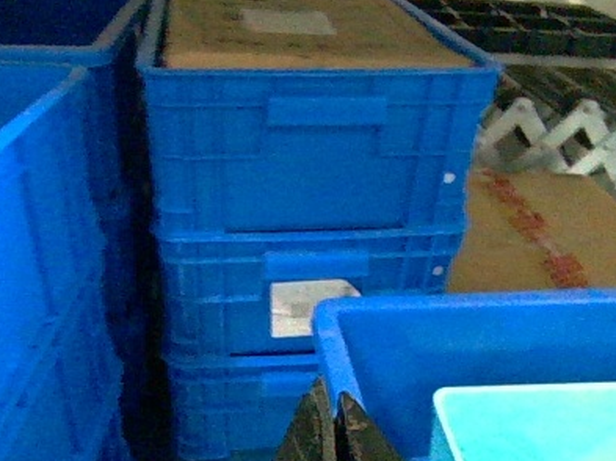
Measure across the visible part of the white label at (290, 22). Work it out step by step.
Real span ≈ 9.9 cm
Edges: (241, 20), (330, 24)
Span in the image = √((330 − 241)² + (24 − 20)²) = 89 px
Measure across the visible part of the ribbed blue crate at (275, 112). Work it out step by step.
Real span ≈ 29.9 cm
Edges: (148, 112), (481, 112)
Span in the image = 481 − 148 = 333 px
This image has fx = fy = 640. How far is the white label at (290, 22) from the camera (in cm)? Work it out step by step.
Distance from the camera = focal length × real span ÷ span in the image = 640 × 9.9 ÷ 89 = 71.2 cm
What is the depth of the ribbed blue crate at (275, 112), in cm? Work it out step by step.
Distance from the camera = focal length × real span ÷ span in the image = 640 × 29.9 ÷ 333 = 57.5 cm
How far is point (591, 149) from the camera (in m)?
1.095
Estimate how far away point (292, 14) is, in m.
0.731
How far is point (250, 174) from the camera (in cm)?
58.1
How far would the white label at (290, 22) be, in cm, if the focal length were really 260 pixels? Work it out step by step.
Distance from the camera = focal length × real span ÷ span in the image = 260 × 9.9 ÷ 89 = 28.9 cm
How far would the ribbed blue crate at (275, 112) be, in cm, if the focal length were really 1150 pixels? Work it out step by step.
Distance from the camera = focal length × real span ÷ span in the image = 1150 × 29.9 ÷ 333 = 103.3 cm
